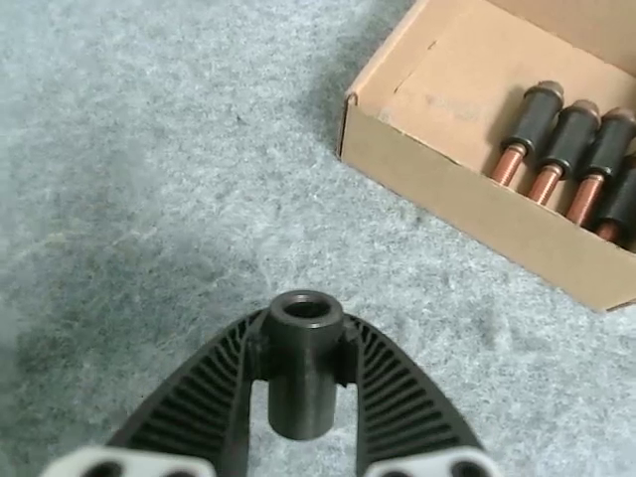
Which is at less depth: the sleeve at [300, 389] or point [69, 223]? the sleeve at [300, 389]
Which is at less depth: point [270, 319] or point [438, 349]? point [270, 319]
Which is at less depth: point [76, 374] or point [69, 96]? point [76, 374]
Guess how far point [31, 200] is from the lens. roughly 8 in
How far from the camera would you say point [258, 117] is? roughly 9 in
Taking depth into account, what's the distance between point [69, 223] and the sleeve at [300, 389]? roughly 6 in
